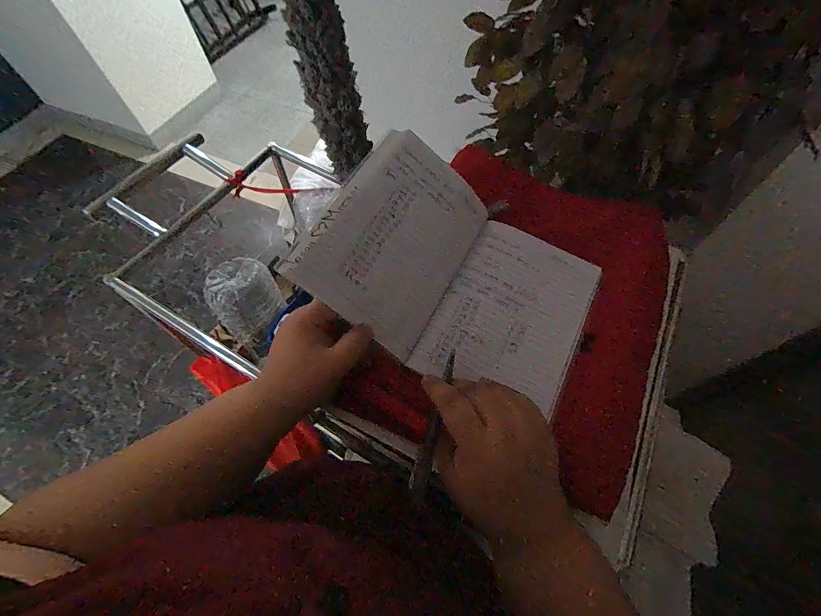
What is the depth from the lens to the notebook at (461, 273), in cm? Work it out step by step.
Edge pixels: (334, 198), (569, 367)
Real span across the view ≈ 29.2 cm
Span in the image = √((569 - 334)² + (367 - 198)²) = 289 px
Focal length ≈ 370 px
Depth = focal length · real span / span in the image = 370 · 29.2 / 289 = 37.4 cm
